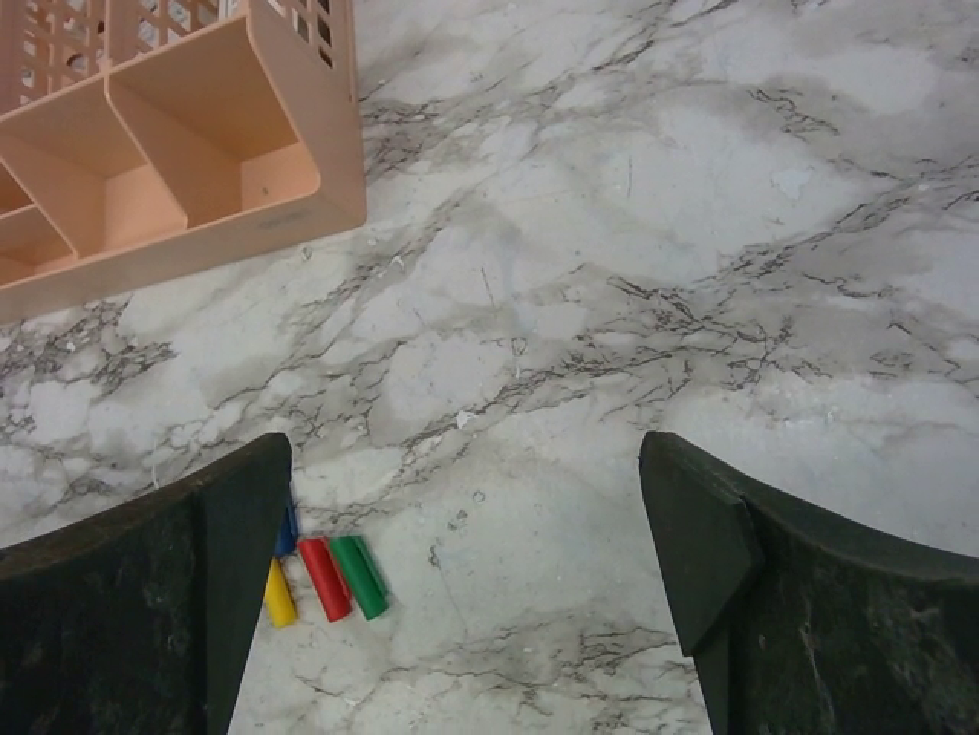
<question>When listing objects in order starting from the image's left edge, does the red cap at pixel column 328, row 581 come after or before the gripper?</question>
<answer>before</answer>
<question>Suppose a check flags an error unless the red cap at pixel column 328, row 581 sits left of the gripper from the camera's view. Would the check pass?</question>
<answer>yes</answer>
<question>From the camera's view, to which side is the gripper displaced from the yellow cap at pixel column 280, row 605, right or left?</question>
<answer>right</answer>
